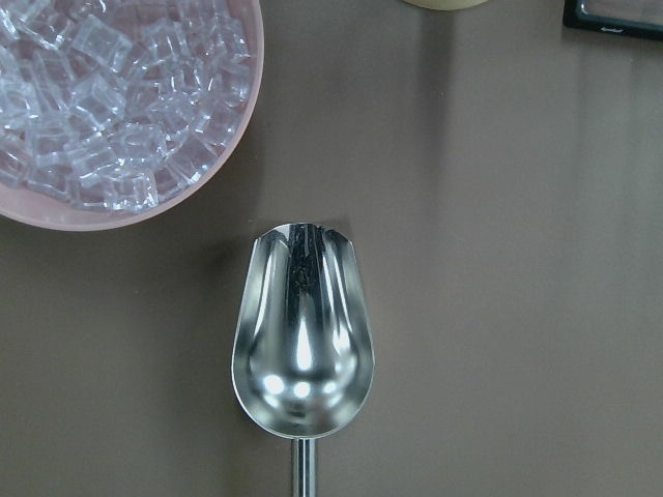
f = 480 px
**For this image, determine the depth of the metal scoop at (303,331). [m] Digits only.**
0.335

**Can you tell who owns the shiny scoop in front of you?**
No, I can't tell.

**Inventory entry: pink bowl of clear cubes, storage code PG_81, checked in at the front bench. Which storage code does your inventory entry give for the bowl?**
PG_81

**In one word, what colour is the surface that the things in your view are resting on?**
Grey

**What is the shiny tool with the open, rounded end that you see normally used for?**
Scooping up loose items

